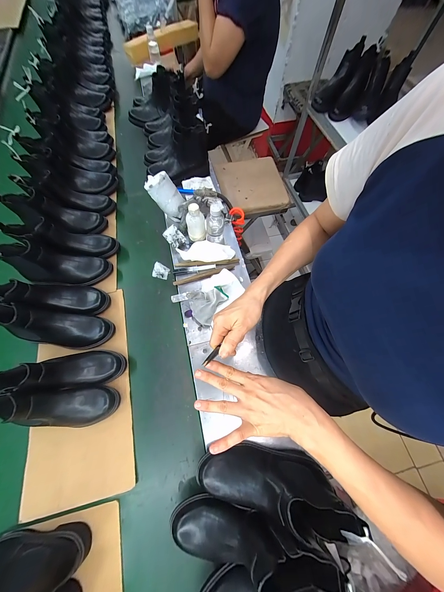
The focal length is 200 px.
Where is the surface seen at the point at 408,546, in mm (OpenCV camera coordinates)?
(194, 261, 212)

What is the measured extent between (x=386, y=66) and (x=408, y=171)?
1264 mm

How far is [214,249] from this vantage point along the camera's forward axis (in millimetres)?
664

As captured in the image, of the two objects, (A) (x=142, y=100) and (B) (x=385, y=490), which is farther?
(A) (x=142, y=100)

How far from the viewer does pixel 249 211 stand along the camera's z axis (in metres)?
0.86

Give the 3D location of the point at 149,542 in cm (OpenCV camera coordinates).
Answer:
(-16.2, 54.6, 45.0)

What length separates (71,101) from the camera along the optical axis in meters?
0.94

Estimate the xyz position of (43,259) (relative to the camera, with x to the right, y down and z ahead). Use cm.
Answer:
(-52.2, -10.7, 59.5)

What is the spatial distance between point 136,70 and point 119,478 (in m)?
1.88

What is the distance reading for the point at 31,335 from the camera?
538 millimetres

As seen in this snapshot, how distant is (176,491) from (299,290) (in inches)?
21.54

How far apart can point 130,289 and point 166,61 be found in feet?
4.85

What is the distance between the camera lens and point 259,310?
32.3 cm

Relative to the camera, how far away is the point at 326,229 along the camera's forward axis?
365mm

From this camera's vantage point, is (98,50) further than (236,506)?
Yes

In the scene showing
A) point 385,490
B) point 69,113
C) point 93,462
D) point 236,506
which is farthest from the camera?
point 69,113

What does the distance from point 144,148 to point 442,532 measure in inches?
48.43

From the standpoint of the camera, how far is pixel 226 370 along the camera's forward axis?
310 mm

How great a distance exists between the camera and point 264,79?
1.01 metres

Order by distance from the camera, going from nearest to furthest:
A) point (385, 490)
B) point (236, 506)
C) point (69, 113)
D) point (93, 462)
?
point (385, 490), point (236, 506), point (93, 462), point (69, 113)

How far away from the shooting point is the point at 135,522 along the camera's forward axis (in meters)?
0.46

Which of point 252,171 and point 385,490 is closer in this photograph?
point 385,490

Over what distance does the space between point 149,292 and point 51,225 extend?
335 millimetres
